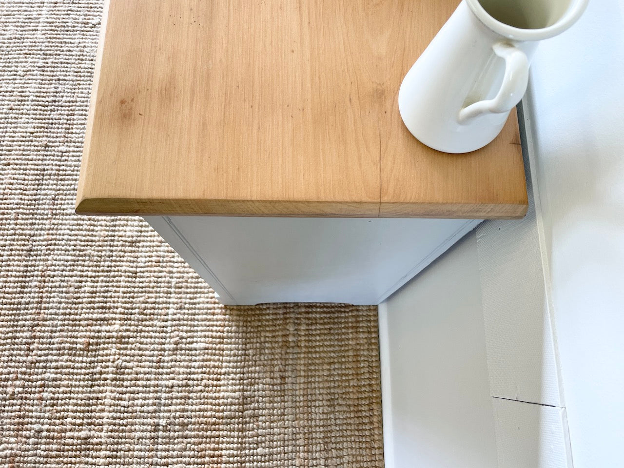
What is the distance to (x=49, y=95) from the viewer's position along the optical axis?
1038mm

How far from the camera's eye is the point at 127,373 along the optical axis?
894 mm

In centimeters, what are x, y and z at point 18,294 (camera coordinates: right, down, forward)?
(-65, 13, 93)

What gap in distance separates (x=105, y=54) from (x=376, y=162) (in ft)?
0.94

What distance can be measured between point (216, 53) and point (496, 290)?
370 mm

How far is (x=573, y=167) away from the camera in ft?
1.10

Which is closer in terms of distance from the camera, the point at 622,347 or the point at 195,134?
the point at 622,347

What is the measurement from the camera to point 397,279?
685mm

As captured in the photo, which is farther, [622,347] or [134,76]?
[134,76]

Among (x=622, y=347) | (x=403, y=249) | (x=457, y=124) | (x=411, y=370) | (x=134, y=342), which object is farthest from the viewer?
(x=134, y=342)

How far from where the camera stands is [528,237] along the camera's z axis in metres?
0.39

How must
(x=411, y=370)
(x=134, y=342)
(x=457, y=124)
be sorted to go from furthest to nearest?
(x=134, y=342), (x=411, y=370), (x=457, y=124)

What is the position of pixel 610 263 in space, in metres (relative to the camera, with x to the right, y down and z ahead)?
(0.21, 0.02, 0.29)

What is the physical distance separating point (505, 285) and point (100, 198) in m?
0.39

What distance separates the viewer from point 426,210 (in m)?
0.39

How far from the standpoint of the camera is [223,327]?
924 mm

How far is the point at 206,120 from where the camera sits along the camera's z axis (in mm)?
392

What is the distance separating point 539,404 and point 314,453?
62 centimetres

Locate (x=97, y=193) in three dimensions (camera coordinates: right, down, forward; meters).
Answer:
(-0.19, -0.04, 0.37)

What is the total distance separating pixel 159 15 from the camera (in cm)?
43

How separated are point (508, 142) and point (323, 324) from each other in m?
0.64

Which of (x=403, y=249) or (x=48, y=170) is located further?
(x=48, y=170)

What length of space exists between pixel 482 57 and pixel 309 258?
13.5 inches
